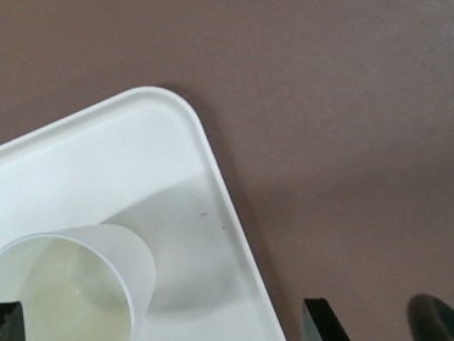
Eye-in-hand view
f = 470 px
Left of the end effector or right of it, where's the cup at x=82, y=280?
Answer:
left
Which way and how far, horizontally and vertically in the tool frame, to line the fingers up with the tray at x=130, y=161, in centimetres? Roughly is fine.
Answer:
3 cm left, 3 cm up
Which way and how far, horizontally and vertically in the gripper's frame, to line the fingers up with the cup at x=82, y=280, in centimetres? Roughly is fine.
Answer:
6 cm left, 4 cm down
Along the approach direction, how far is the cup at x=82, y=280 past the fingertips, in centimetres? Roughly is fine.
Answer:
around 12 cm
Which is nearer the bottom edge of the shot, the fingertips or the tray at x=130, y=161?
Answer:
the fingertips
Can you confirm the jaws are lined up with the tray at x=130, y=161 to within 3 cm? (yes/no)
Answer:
no
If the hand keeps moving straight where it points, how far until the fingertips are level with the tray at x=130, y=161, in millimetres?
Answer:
around 122 mm
